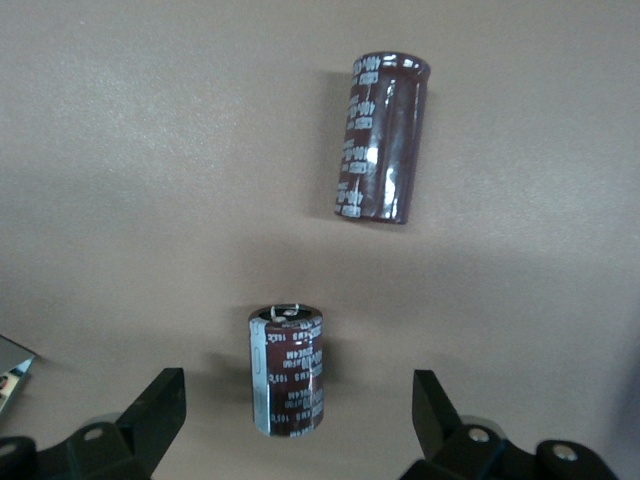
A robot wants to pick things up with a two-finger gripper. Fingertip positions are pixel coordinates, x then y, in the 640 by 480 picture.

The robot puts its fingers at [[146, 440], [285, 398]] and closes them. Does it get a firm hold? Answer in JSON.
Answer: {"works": false, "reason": "finger_hits_object"}

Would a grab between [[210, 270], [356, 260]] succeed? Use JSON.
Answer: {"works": false, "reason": "misses"}

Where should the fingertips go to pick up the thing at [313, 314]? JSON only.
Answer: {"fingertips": [[227, 359], [345, 355]]}

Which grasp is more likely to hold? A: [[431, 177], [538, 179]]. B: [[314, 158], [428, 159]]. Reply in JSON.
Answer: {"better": "B", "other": "misses"}

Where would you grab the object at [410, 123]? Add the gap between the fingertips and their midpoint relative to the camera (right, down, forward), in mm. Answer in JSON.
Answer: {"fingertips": [[315, 138], [434, 154]], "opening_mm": 51, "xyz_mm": [22, -41, 162]}

